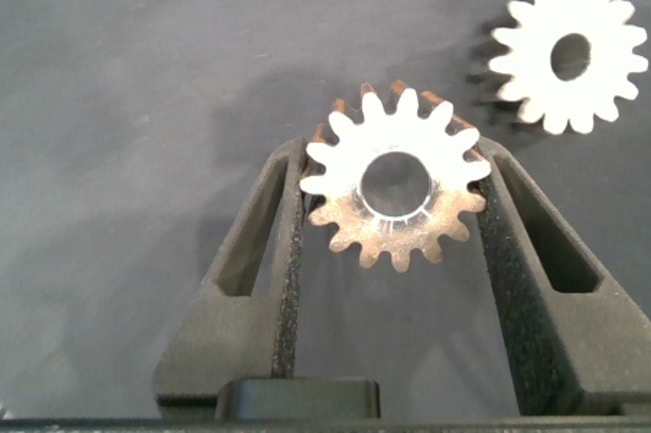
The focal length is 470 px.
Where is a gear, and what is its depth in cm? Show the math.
Position in the image: (575, 12)
Edge pixels: (504, 55), (638, 55)
Size in pixels = 638 - 504 = 134 px
True size ≈ 4.4 cm
Depth = focal length × true size / size in pixels = 470 × 4.4 / 134 = 15.4 cm
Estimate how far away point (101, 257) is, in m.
0.18
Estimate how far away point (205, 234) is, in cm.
18.4
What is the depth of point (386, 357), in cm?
19.4
